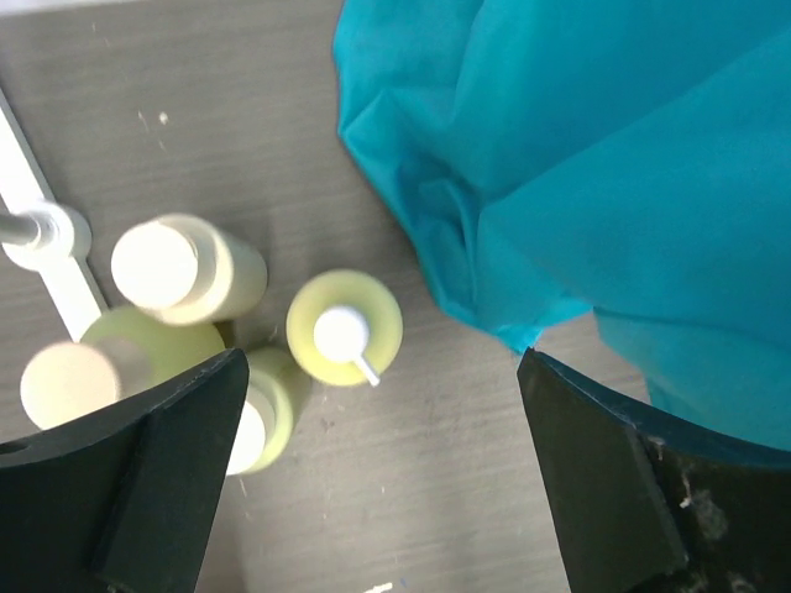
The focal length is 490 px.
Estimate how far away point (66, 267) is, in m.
0.392
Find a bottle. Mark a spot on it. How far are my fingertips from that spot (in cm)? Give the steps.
Where the fingertips would meet: at (381, 360), depth ≈ 14.9 cm
Bottle: at (179, 268), depth ≈ 26.8 cm
Forward = object depth − fingertip depth = 26.8 − 14.9 = 11.9 cm
Right of the fingertips ≈ -11.4 cm
Down from the fingertips ≈ -3.6 cm
Straight-line distance = √(forward² + right² + down²) = √(11.9² + (-11.4)² + (-3.6)²) = 16.9 cm
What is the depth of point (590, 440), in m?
0.099
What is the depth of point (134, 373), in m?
0.261
